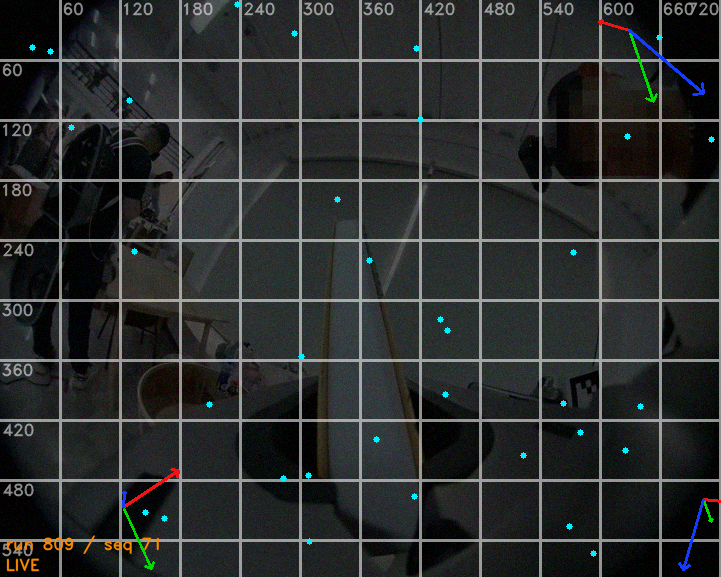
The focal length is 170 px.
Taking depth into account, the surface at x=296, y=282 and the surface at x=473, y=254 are 1.3 m apart.
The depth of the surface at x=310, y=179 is 1.5 m.
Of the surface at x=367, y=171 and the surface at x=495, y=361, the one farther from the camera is the surface at x=367, y=171.
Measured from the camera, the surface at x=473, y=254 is 1.0 m away.
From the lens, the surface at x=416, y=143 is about 1.2 m away.
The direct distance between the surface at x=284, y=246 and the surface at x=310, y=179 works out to 0.8 m.
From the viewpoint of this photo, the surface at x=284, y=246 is 1.3 m away.
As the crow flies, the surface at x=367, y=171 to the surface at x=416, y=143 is 0.5 m.
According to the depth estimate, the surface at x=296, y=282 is 1.2 m from the camera.
